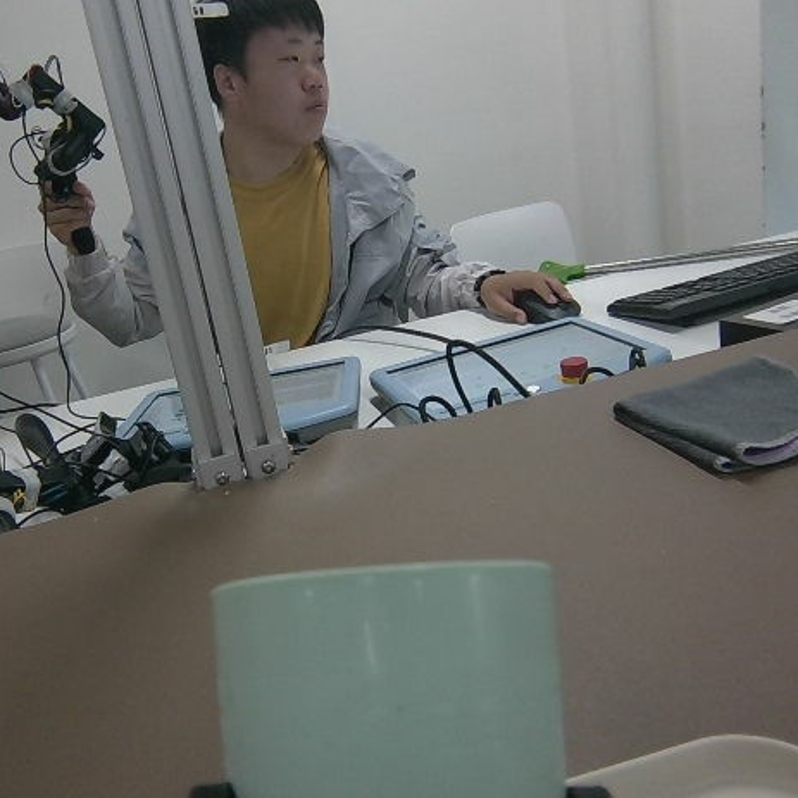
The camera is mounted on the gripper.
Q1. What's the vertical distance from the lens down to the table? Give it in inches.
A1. 9.0 in

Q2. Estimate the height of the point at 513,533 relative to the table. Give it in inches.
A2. 0.0 in

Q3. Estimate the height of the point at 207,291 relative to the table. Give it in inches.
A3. 5.6 in

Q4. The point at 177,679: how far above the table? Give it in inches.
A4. 0.0 in

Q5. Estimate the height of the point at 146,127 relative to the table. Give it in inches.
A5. 9.7 in

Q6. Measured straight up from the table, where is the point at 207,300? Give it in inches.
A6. 5.3 in

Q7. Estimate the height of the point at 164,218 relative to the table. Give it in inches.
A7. 7.6 in

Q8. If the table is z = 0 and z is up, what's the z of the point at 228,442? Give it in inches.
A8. 1.4 in

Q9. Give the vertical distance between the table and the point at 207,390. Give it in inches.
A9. 2.9 in

